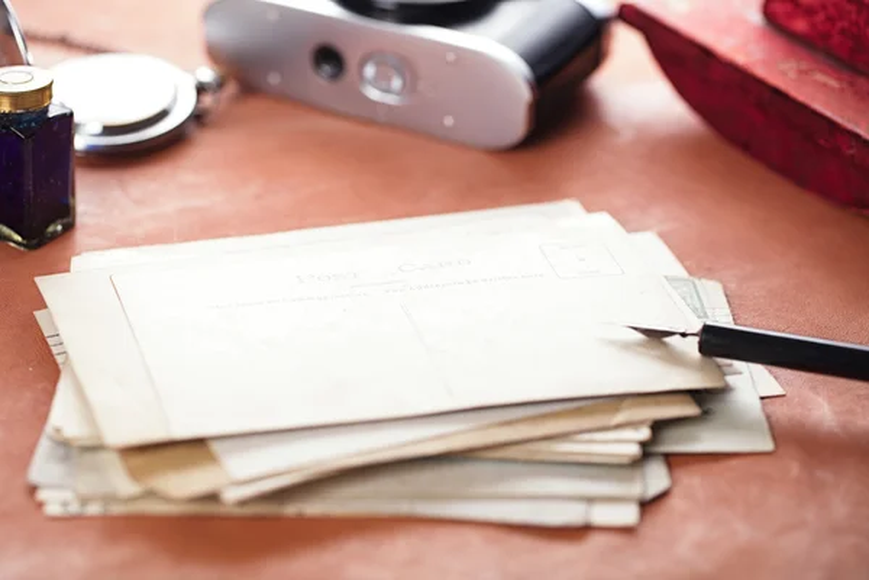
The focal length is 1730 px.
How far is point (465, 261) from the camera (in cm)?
45.9
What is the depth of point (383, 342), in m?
0.424
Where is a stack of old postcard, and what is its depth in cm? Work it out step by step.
Position in the image: (388, 374)
Opposite edges: (58, 386), (759, 369)
Size in pixels = sqrt((759 - 58)^2 + (386 - 369)^2) = 701 px
True size ≈ 16.8 cm
Depth = focal length * true size / size in pixels = 1730 * 16.8 / 701 = 41.5 cm
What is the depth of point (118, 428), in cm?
39.5
